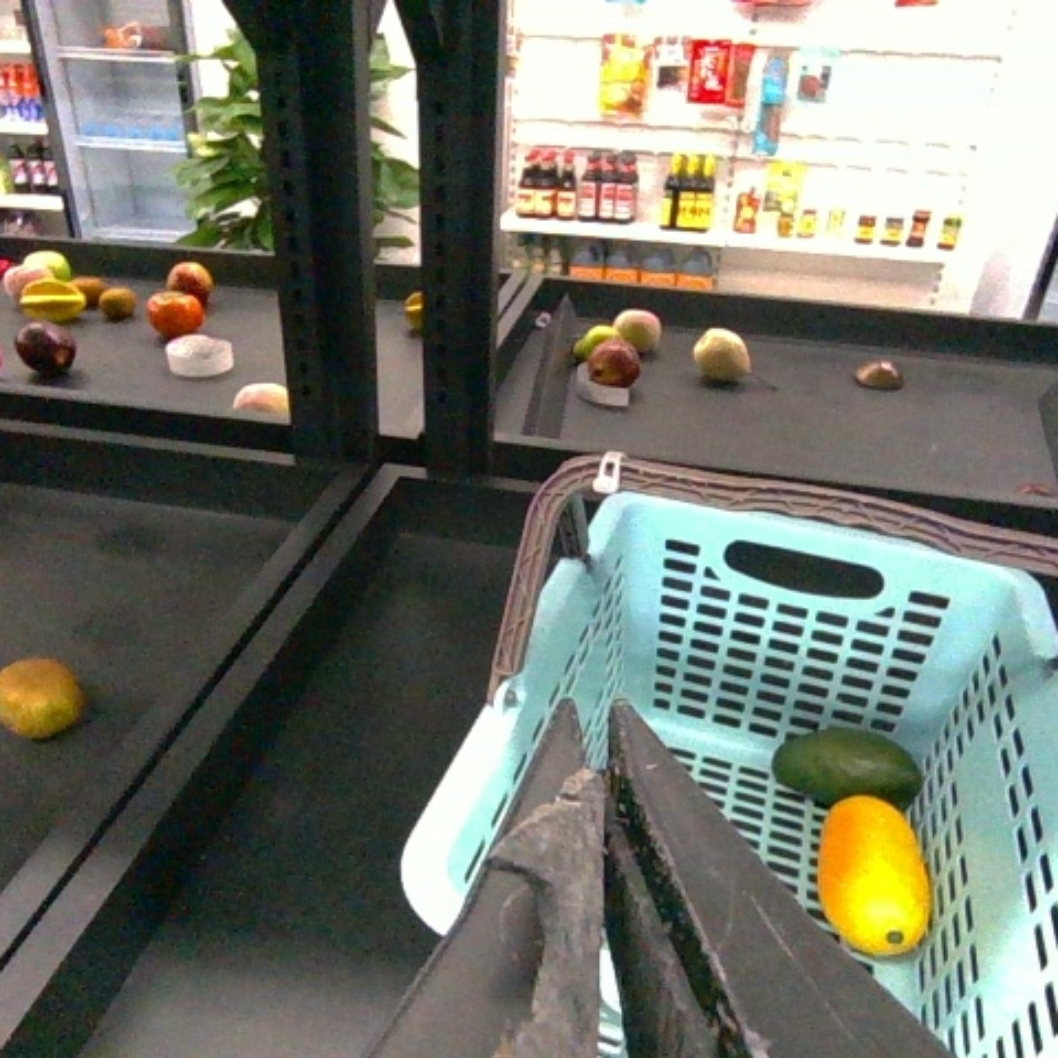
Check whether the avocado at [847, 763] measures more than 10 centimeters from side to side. no
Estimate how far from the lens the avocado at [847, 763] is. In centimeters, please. 60.3 centimeters
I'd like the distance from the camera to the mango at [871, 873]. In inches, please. 20.4 inches
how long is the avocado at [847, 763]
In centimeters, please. 9.8 centimeters
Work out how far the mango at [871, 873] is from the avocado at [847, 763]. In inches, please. 3.8 inches
